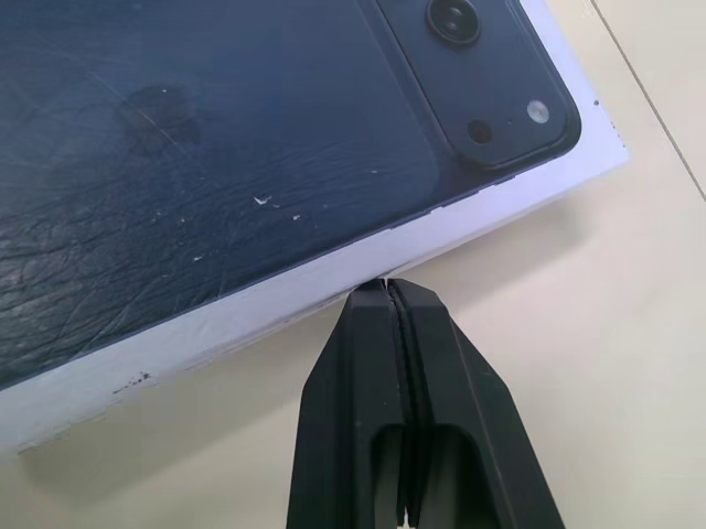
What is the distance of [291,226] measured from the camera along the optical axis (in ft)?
0.300

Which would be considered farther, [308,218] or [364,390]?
[308,218]

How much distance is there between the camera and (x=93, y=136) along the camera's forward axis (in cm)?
8.6

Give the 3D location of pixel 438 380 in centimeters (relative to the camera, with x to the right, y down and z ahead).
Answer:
(1.3, 1.7, 6.4)

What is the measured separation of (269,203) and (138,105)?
3.4 cm

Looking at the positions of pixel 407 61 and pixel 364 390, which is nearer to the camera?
pixel 364 390

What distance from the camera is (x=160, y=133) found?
0.089m

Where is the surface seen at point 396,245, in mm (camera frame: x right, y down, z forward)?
(11, -4, 96)

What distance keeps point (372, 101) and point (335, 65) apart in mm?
12

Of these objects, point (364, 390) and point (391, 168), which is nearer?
point (364, 390)

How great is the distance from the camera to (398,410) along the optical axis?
0.060m

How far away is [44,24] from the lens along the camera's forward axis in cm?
8.9

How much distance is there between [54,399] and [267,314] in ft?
0.135

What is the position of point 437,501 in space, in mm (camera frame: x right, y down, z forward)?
(13, 34, 62)

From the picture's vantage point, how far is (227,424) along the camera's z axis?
0.116 m

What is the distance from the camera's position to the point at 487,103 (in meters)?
0.111

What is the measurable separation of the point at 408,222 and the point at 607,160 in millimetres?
64

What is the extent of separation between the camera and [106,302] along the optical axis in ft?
0.268

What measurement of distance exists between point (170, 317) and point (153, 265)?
11 millimetres

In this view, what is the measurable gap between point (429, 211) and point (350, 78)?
36 mm

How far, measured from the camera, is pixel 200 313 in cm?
8.5
